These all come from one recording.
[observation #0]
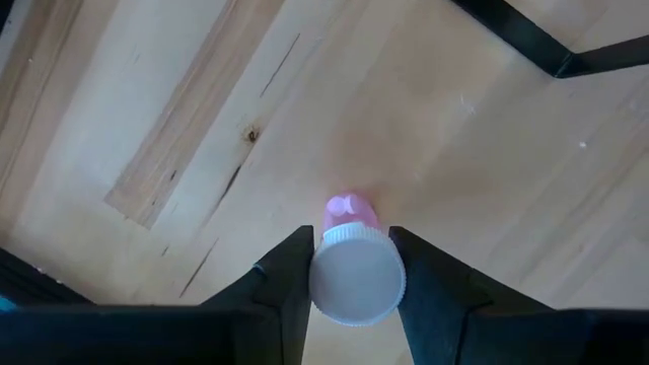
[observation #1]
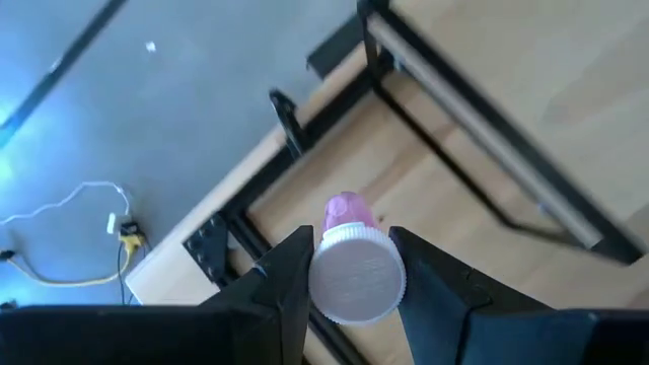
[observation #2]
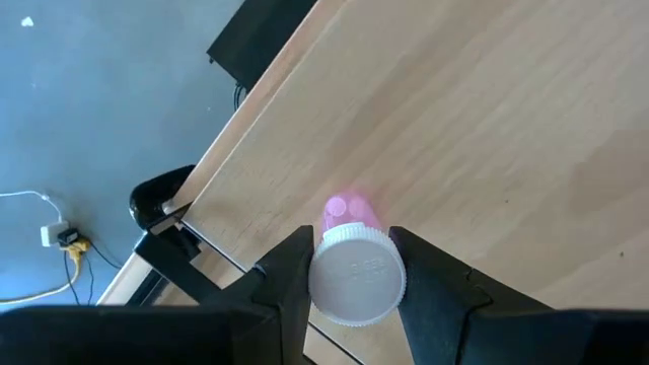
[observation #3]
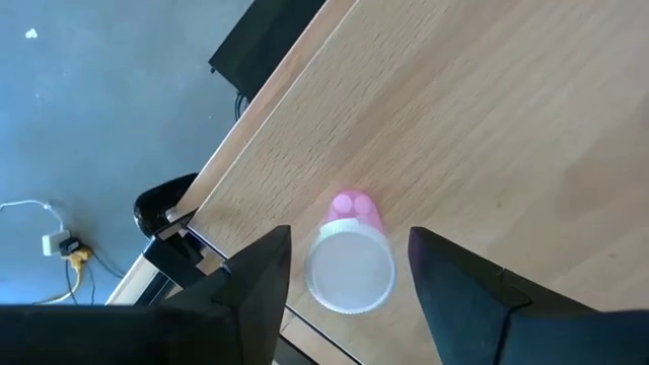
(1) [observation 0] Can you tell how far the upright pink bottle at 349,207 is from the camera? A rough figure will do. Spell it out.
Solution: Thirteen centimetres
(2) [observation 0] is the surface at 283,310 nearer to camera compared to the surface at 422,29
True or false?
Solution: True
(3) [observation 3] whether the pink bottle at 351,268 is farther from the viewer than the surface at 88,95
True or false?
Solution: False
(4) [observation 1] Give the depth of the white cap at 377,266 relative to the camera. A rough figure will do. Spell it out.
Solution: Nine centimetres
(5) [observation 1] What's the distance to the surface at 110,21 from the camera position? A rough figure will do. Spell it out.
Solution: One hundred forty-six centimetres
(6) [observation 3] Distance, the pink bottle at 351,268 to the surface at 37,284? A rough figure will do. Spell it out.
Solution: One hundred eighty-six centimetres
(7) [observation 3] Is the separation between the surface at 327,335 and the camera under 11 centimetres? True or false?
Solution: False
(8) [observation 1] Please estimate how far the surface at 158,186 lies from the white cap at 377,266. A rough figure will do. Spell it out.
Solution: One hundred fifty centimetres
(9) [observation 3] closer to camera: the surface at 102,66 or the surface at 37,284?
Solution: The surface at 102,66
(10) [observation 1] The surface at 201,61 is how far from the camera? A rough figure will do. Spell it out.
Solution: One hundred thirty-six centimetres
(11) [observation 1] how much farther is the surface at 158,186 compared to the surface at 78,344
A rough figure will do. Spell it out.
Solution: One hundred thirty-six centimetres
